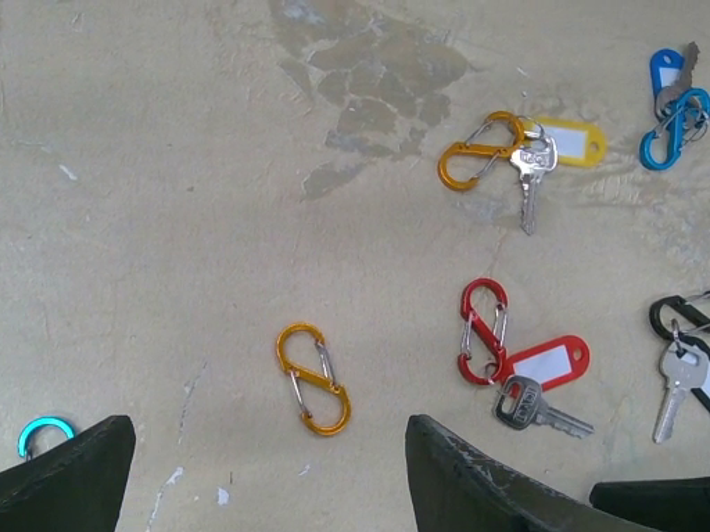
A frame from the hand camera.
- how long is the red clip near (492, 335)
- 5.1 centimeters
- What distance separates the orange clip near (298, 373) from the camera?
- 23.8 centimeters
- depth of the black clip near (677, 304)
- 27.5 centimeters
